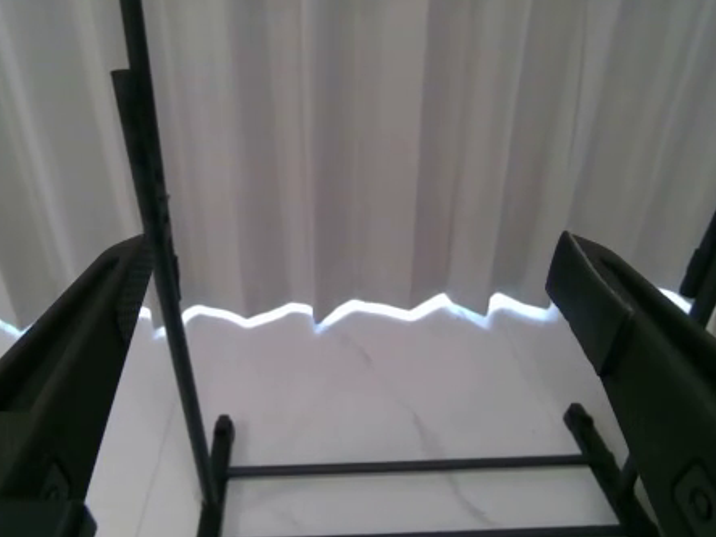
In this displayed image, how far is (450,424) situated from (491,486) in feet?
0.500

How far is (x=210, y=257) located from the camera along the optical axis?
50.73 inches

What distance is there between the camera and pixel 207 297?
1350 mm

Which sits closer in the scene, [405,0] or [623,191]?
[405,0]

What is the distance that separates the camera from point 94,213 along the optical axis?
1183mm

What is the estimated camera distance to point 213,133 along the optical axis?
1.117m

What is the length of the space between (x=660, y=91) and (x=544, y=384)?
0.679 meters

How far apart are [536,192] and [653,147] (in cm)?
26.5

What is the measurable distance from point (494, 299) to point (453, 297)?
0.106 meters

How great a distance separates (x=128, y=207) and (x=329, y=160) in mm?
476

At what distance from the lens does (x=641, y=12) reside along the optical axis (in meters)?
1.087

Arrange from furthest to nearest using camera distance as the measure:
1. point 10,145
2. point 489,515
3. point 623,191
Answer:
1. point 623,191
2. point 10,145
3. point 489,515

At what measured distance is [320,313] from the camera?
1.352 meters

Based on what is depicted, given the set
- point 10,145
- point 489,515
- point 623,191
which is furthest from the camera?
point 623,191

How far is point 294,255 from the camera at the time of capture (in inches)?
51.40

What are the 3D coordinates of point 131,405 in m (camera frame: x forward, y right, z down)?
(1.085, -0.485, 0.294)

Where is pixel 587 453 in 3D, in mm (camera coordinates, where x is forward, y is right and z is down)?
(1039, 434, 353)

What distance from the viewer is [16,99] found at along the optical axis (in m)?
1.023

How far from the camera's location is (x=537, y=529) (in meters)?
0.908

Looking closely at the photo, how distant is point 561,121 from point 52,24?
1.076 metres

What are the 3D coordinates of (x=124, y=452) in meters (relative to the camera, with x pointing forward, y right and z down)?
(0.988, -0.455, 0.360)

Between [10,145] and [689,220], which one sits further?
[689,220]

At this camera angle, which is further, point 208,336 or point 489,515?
point 208,336
